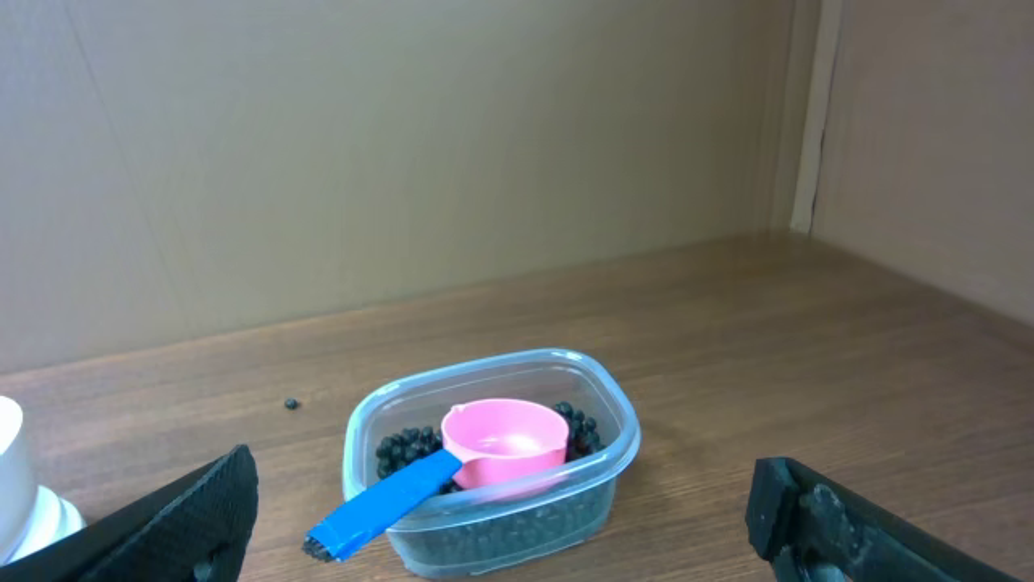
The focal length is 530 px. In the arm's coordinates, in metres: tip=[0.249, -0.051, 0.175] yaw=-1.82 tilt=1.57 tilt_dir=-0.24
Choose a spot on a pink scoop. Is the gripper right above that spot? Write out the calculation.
Pink scoop: at (504, 435)
Spot straight below the gripper: below the image
Gap right in the image ≈ -0.021 m
Gap up in the image ≈ 0.185 m
Image right, in the arm's axes = (cos(yaw), sin(yaw)) = (cos(-1.82), sin(-1.82)) = (-0.247, -0.969)
Image up, in the arm's axes = (-sin(yaw), cos(yaw)) = (0.969, -0.247)
Move = gap right × image right + gap up × image up = -0.021 × (-0.247, -0.969) + 0.185 × (0.969, -0.247) = (0.184, -0.025) m
Goal = tip + move = (0.249, -0.051) + (0.184, -0.025) = (0.433, -0.076) m
Distance to move = √(0.184² + (-0.025)²) = 0.186 m
Lined up (within 0.02 m)? 0.186 ≥ 0.02, so no
